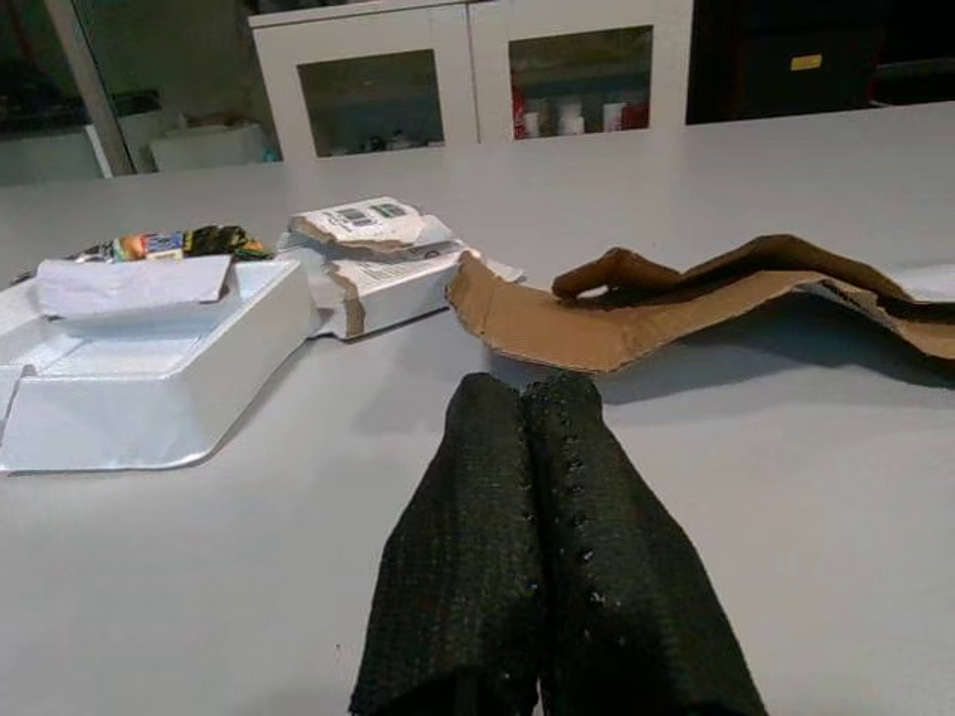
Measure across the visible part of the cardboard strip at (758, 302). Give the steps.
True span ≈ 17.2 cm
Edge pixels: (453, 306), (925, 300)
Span in the image = √((925 - 453)² + (306 - 300)²) = 472 px
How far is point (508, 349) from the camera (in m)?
0.205
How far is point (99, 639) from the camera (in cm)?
14.6
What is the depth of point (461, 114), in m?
1.042
